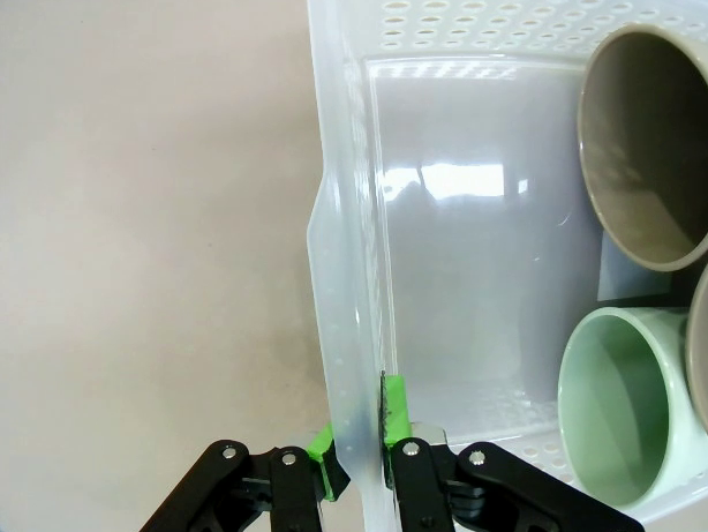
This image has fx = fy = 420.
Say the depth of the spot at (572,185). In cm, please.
16.8 cm
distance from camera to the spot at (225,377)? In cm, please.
20.2 cm
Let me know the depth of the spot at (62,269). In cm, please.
19.2 cm
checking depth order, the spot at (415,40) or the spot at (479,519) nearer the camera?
the spot at (479,519)
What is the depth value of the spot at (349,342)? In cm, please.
10.8 cm
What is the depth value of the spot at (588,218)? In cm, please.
17.1 cm
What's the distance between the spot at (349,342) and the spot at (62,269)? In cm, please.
18.2 cm
